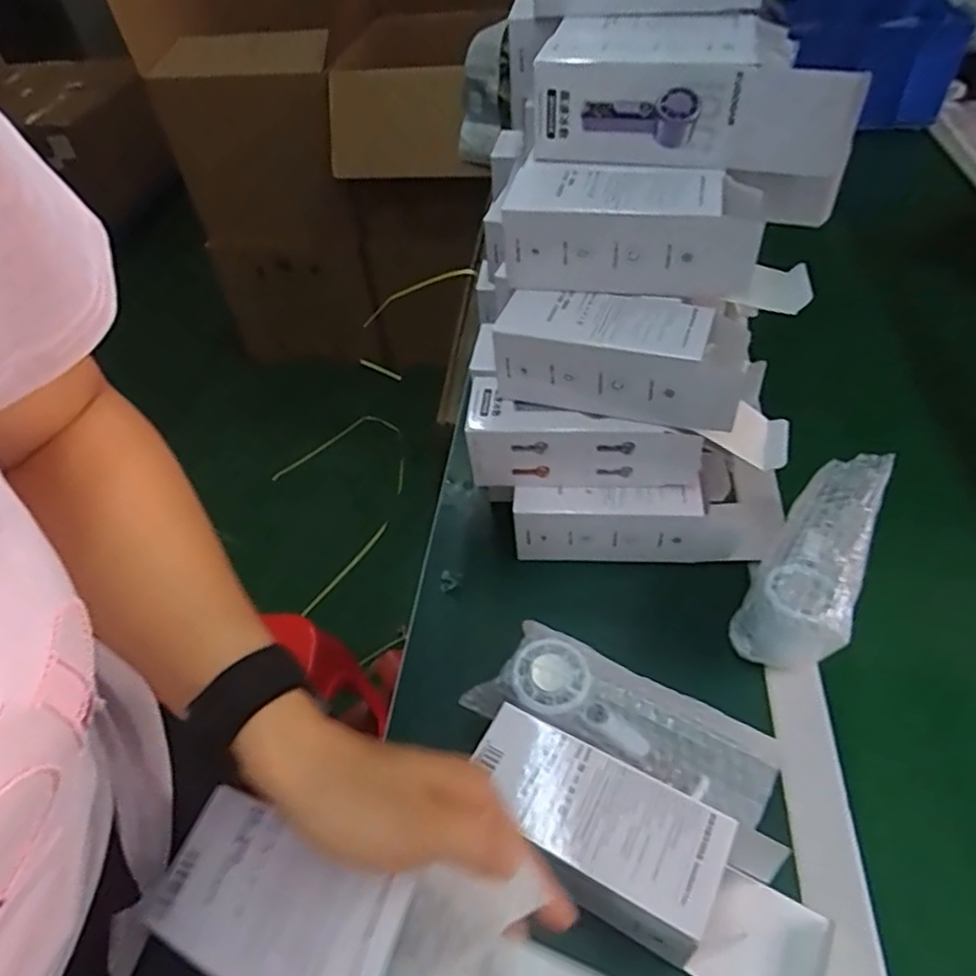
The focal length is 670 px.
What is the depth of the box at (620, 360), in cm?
54.8
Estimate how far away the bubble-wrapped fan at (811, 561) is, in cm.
55.2
